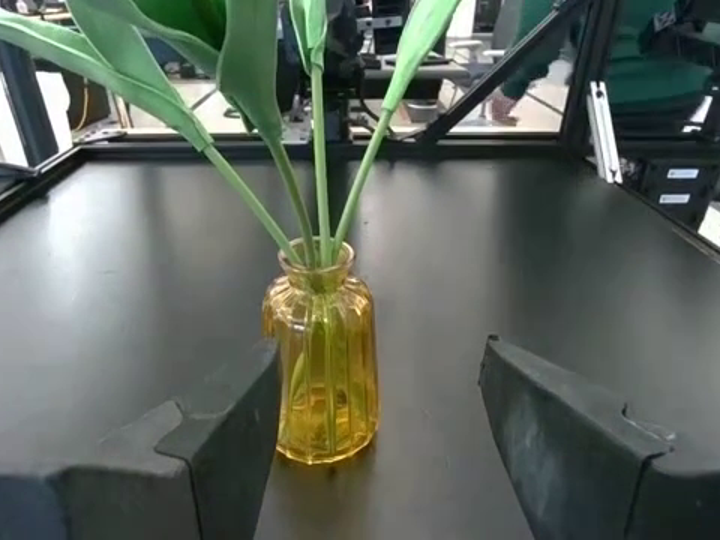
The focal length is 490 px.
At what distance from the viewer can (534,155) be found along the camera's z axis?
2.415ft

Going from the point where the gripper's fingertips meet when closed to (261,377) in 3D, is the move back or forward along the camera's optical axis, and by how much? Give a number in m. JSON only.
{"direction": "back", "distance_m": 0.025}

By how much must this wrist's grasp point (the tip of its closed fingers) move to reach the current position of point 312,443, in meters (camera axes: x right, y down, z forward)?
(-0.030, 0.068, 0.136)

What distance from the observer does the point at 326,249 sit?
0.224 m

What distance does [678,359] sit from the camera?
1.122ft

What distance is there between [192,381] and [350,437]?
116mm

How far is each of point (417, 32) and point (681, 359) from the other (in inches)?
11.28

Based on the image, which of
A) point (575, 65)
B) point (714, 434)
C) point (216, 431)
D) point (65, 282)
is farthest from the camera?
point (575, 65)

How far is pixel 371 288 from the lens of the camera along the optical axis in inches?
16.06

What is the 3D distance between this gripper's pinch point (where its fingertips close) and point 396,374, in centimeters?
21.5

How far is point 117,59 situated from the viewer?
18.0 centimetres

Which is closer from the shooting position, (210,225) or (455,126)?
(210,225)

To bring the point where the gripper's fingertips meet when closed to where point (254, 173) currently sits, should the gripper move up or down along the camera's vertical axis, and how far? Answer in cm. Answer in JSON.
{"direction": "up", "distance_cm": 15.0}

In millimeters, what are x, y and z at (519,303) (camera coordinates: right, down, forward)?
(128, 27, 395)

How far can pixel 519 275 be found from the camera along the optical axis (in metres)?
0.433

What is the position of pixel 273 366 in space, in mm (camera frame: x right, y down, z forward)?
(-17, 19, 92)

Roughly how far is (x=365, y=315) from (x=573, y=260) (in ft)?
0.993

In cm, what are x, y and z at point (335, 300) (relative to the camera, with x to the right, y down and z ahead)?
(-1.1, 1.4, 22.1)

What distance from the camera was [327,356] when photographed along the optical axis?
0.225 meters

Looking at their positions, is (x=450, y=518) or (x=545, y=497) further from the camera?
(x=450, y=518)

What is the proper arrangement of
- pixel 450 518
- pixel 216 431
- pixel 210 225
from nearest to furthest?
pixel 216 431 < pixel 450 518 < pixel 210 225

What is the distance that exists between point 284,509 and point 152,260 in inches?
11.27

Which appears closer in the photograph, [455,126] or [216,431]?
[216,431]

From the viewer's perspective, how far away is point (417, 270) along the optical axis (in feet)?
1.429

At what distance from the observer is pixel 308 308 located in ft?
0.714

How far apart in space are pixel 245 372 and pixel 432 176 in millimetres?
595

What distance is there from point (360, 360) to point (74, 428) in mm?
174
